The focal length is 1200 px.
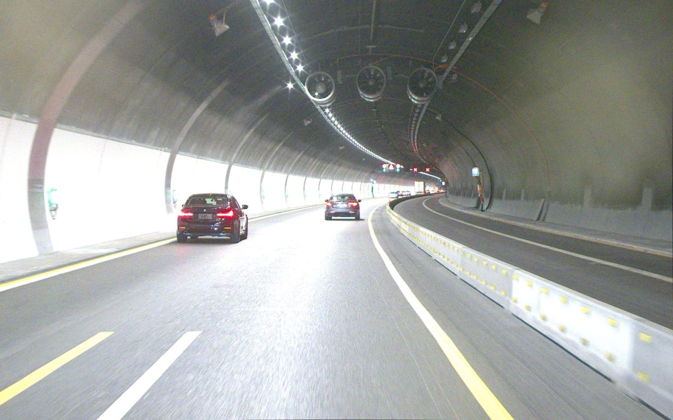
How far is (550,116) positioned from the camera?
52668 millimetres

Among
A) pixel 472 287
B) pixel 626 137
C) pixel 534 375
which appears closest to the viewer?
pixel 534 375

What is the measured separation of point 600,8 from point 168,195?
19.8 metres

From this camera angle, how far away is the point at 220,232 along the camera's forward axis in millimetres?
33717

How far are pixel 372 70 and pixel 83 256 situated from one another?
3377 cm

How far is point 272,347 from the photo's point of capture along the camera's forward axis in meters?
11.7

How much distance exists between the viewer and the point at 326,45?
51.2 m

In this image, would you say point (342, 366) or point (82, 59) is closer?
point (342, 366)

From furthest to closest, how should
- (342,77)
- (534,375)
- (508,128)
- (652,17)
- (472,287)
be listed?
(508,128), (342,77), (652,17), (472,287), (534,375)

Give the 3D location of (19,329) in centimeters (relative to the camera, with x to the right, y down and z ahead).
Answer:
(-338, 132, 1290)

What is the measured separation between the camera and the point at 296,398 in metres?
8.81

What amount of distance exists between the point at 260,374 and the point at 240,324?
365cm

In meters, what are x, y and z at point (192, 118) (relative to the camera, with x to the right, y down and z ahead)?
(-5.42, -3.31, 45.96)

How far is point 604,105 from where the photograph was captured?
42.1m

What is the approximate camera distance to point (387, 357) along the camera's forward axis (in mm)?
11005

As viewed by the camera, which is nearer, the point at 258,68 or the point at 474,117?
the point at 258,68

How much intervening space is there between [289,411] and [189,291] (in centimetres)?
995

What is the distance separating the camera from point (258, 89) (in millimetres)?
53891

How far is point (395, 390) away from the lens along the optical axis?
9082 mm

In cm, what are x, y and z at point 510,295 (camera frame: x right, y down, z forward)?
(224, 114, 1527)

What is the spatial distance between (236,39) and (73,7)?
16.0 metres

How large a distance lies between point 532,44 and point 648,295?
2532 centimetres
